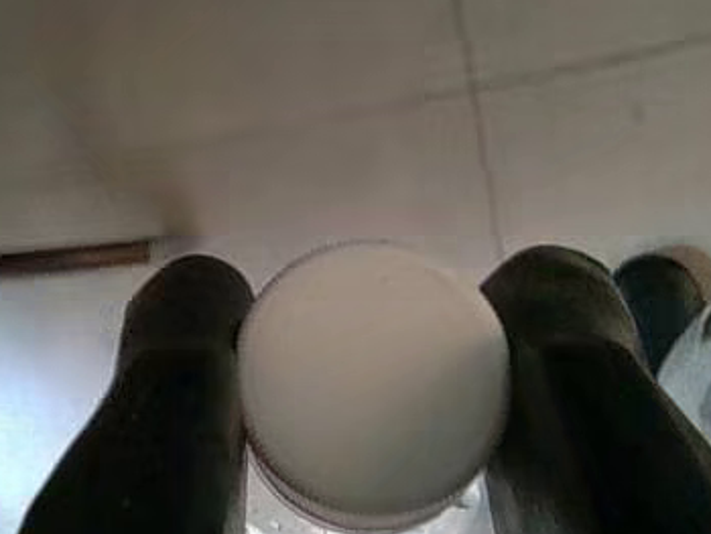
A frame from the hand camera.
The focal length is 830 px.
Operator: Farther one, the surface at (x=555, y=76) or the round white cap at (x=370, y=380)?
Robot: surface at (x=555, y=76)
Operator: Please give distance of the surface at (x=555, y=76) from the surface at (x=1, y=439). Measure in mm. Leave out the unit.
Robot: 589
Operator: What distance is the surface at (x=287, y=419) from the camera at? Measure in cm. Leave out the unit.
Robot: 7.9
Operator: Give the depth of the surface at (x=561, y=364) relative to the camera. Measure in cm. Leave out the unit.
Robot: 7.8
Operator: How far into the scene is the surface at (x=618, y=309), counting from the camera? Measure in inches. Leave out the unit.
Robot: 3.6
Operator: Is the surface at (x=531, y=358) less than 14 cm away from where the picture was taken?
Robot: Yes.
